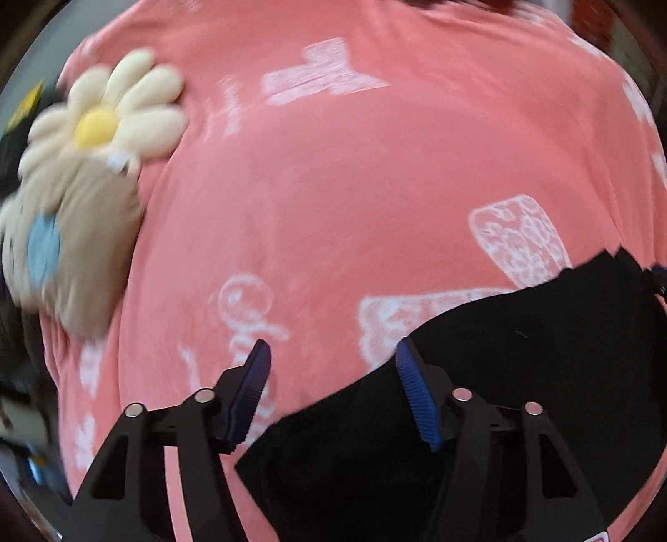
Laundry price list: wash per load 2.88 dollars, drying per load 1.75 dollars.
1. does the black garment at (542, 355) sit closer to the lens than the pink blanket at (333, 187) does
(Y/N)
Y.
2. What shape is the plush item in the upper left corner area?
It is shaped like a flower with rounded petals.
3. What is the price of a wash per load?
2.88 dollars
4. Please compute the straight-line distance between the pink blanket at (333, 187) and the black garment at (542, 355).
21.0 centimetres.
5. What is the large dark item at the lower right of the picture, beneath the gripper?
It is a piece of black fabric.
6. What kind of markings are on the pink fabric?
It has white printed designs, including bow-like shapes.
